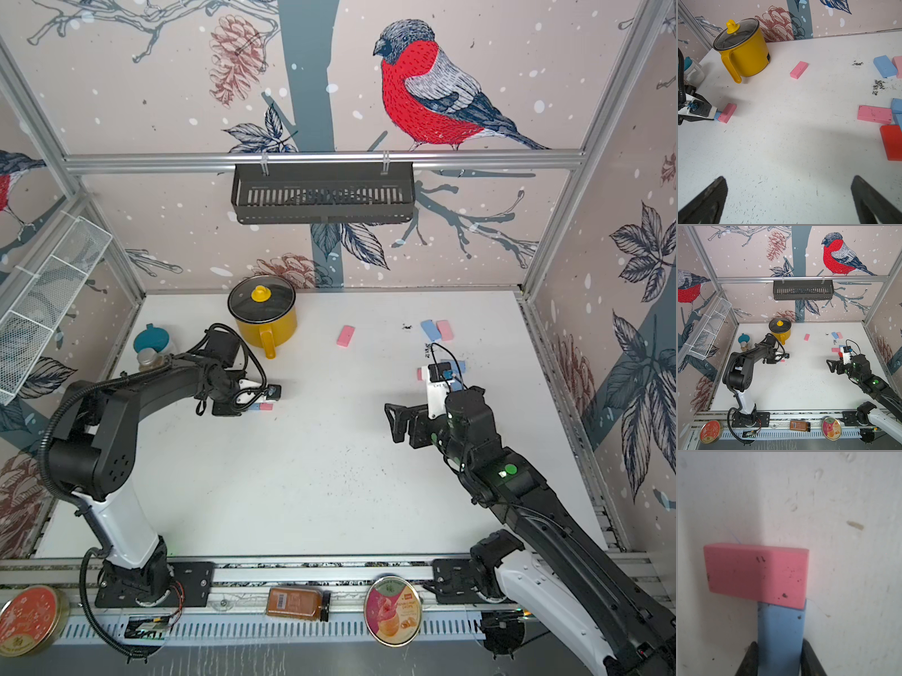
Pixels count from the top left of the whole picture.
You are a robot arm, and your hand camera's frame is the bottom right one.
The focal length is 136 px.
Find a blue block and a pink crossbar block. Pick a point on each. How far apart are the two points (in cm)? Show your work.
Blue block: at (780, 623), depth: about 7.9 cm
Pink crossbar block: at (756, 574), depth: about 7.3 cm
Gap in the image plane: about 3.0 cm
Depth gap = 7.9 - 7.3 = 0.6 cm
Distance = sqrt(gap in the image plane^2 + depth gap^2) = sqrt(3.0^2 + 0.6^2) = 3.1 cm
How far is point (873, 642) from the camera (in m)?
0.081
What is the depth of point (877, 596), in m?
0.074
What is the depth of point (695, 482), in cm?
8.5
